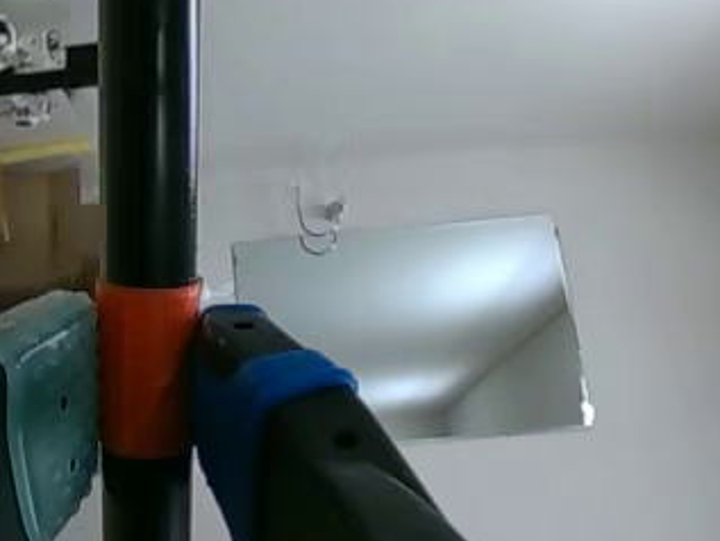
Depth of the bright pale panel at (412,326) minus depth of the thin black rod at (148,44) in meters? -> By about 2.45 metres.
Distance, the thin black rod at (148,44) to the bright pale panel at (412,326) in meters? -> Looks like 2.46 metres.
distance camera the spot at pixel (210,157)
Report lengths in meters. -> 2.49 metres from the camera.
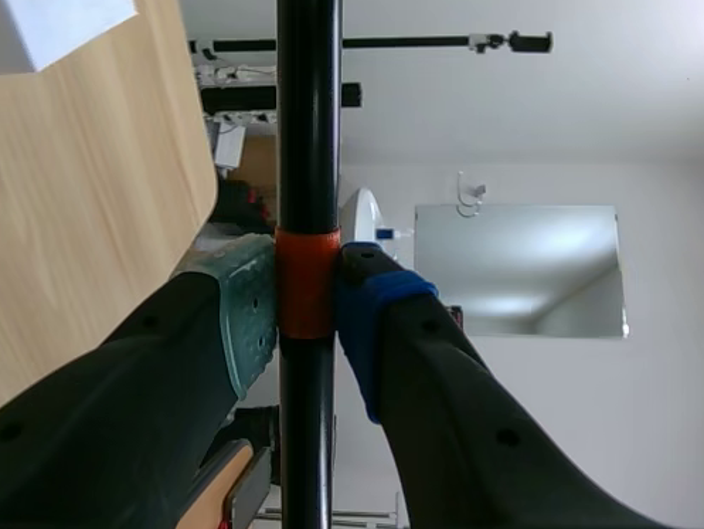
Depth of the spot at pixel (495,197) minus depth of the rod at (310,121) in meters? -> By about 2.51 metres.
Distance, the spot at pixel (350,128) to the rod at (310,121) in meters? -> Looks like 2.39 metres.
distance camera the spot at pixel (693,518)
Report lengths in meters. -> 2.21 metres from the camera.
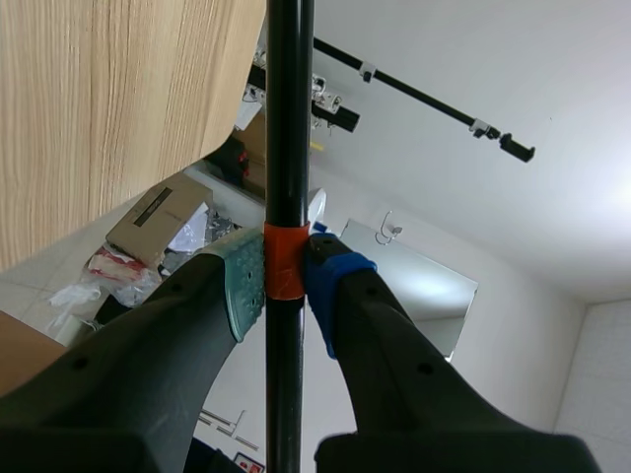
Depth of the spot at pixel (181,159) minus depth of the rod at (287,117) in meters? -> By about 0.29 metres.
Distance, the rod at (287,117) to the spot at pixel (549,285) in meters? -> Looks like 2.79 metres.
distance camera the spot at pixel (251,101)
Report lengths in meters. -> 1.91 metres from the camera.
